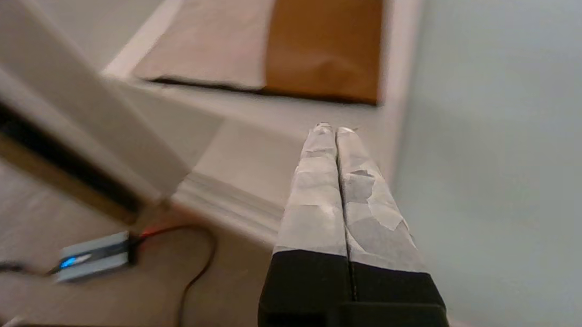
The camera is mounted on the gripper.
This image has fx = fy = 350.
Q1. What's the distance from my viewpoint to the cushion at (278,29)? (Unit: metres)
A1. ~0.497 metres

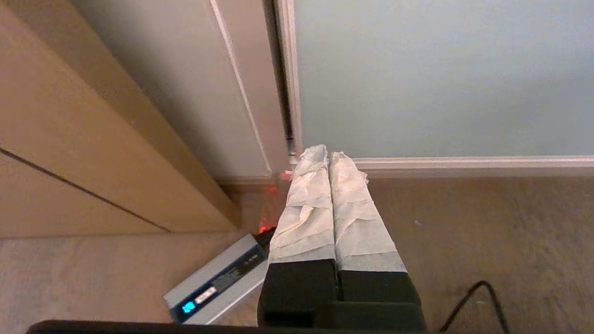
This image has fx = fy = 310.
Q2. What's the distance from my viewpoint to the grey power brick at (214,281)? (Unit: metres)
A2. ~0.565 metres

